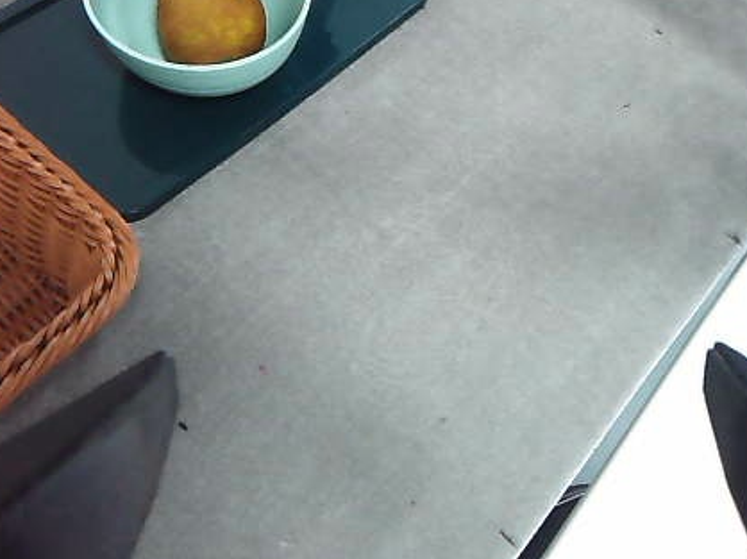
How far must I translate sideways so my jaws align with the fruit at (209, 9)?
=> Probably 0.132 metres left.
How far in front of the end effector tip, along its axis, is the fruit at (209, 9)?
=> 0.351 metres more.
